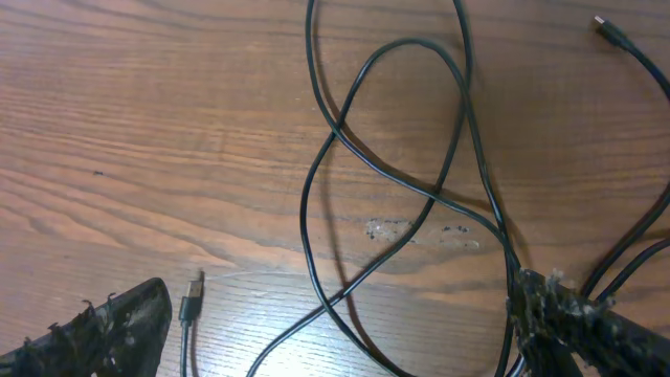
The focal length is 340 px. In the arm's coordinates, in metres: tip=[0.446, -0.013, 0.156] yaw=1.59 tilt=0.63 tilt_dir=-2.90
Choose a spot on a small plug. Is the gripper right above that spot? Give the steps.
Small plug: pixel (191, 305)
Where the gripper would land: (368, 273)
Gap right in the picture ≈ -0.141 m
Gap up in the picture ≈ -0.026 m
Picture right, in the arm's axes = (cos(yaw), sin(yaw)) = (cos(1.59), sin(1.59)) = (-0.019, 1.000)
Picture up, in the arm's axes = (-sin(yaw), cos(yaw)) = (-1.000, -0.019)
Move = gap right × picture right + gap up × picture up = -0.141 × (-0.019, 1.000) + (-0.026) × (-1.000, -0.019) = (0.029, -0.141) m
Target = tip + move = (0.446, -0.013) + (0.029, -0.141) = (0.475, -0.154) m
Distance to move = √(0.029² + (-0.141)²) = 0.144 m
Lined up (within 0.02 m)? 0.144 ≥ 0.02, so no
